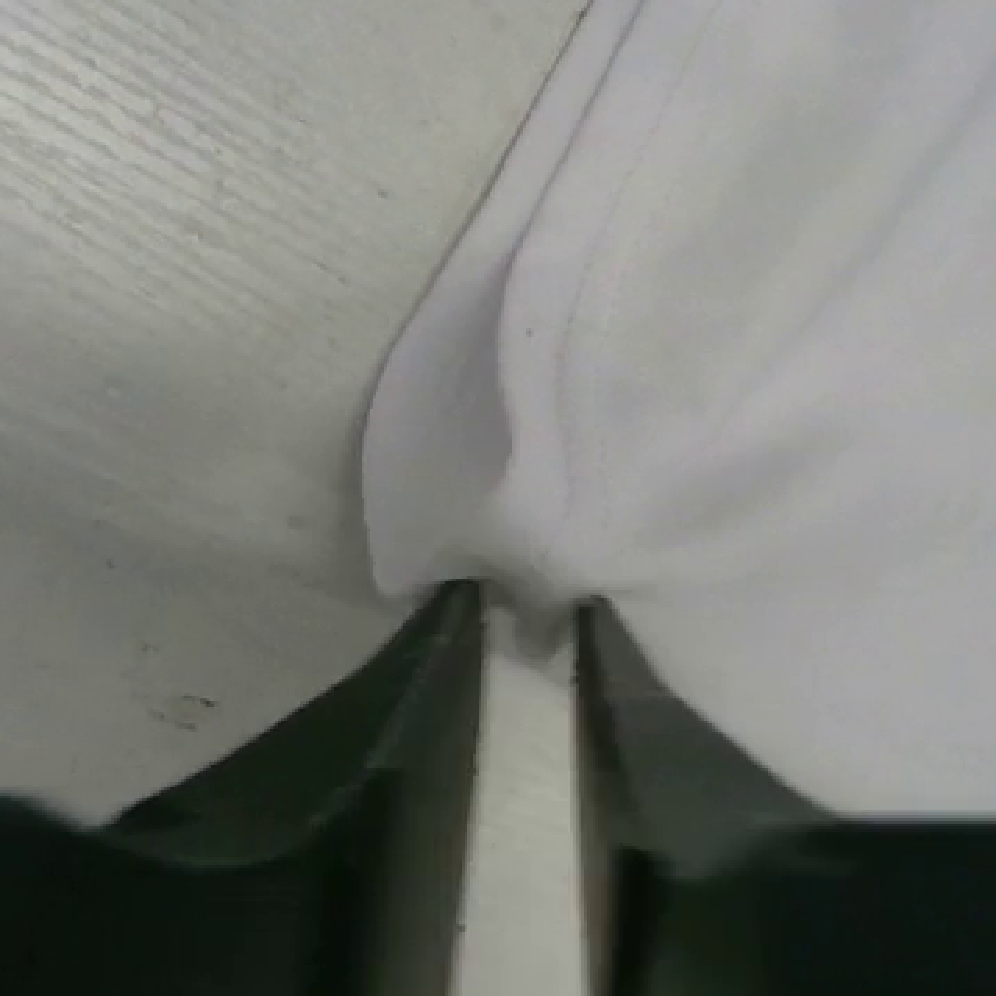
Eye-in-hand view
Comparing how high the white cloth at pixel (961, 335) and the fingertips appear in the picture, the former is higher.
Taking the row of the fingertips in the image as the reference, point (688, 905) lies below it.
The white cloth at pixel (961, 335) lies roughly 13.8 cm from the fingertips.
